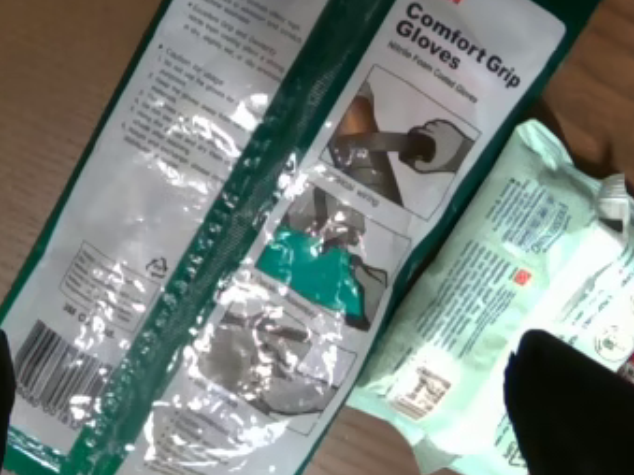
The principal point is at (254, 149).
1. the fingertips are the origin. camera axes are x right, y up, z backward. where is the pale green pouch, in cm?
[10.7, -0.7, -11.8]
